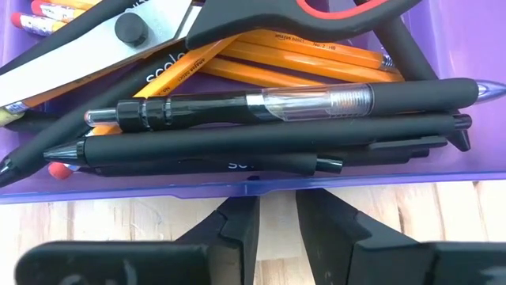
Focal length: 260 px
Q: Relative to the hand, does the purple box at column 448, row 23 fall on the left or right?
A: Right.
Q: Relative to the hand, does the orange pencil at column 349, row 72 fall on the left or right?
A: Right.
Q: Relative to the hand, does the red-handled scissors at column 229, row 17 fall on the left or right?
A: Left.
Q: Say whether the black pen at column 303, row 135 is less than 20 mm from the pincer tips. Write 1 for yes and 0 for no.
A: 0
Q: Camera-to-red-handled scissors at column 229, row 17 range?
A: Roughly 78 mm.
